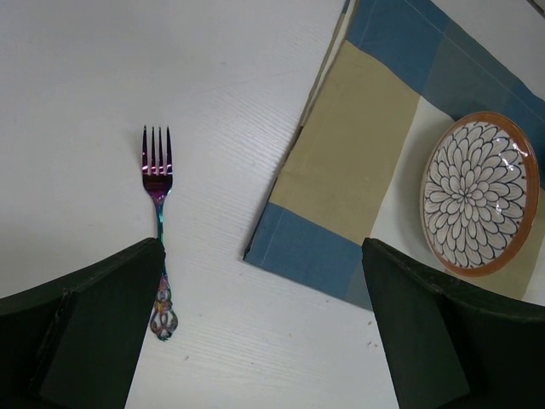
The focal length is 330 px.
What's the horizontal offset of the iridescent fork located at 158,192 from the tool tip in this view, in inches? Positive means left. 3.9
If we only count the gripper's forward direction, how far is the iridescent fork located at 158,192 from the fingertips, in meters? 0.123
